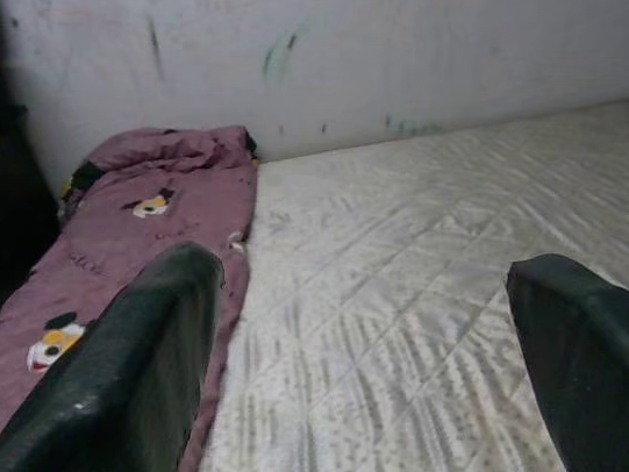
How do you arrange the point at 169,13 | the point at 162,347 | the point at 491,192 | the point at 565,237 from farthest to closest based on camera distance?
1. the point at 169,13
2. the point at 491,192
3. the point at 565,237
4. the point at 162,347

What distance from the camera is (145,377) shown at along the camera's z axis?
63 millimetres

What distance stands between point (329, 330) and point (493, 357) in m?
0.23

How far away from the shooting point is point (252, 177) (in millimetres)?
1212

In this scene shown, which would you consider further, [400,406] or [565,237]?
[565,237]

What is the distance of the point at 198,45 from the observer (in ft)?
4.04

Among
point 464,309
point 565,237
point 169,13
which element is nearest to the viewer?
point 464,309

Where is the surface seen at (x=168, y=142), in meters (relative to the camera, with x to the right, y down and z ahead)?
(-0.381, -0.243, 1.251)

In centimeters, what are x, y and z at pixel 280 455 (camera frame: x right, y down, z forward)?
(-3.7, 24.3, 51.8)

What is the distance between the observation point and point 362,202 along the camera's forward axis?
3.401ft

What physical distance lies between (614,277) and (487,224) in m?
0.24

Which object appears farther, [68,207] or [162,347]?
[68,207]

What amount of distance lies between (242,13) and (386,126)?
0.49 metres

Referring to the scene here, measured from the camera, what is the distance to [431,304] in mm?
703

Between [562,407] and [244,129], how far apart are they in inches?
48.86

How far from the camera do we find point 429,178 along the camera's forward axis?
1102mm

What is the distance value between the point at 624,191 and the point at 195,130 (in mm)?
1016

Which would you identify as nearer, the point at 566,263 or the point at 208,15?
the point at 566,263

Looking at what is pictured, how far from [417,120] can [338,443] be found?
1.06 meters

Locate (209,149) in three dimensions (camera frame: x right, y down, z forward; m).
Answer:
(-0.271, -0.224, 1.243)

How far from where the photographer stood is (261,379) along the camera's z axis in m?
0.62

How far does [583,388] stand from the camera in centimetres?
7.3

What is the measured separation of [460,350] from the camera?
24.07 inches
